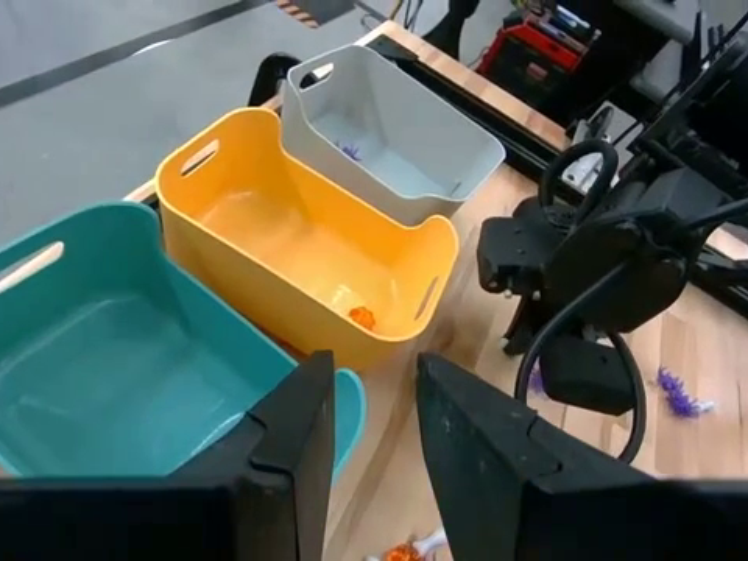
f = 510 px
How much approach distance remains between the fingertips and the orange bin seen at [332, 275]?
(a) 62.4 cm
(b) 30.5 cm
(b)

I need to line up with the orange bin. How far sideways (cm)?
Left by 1.0 cm

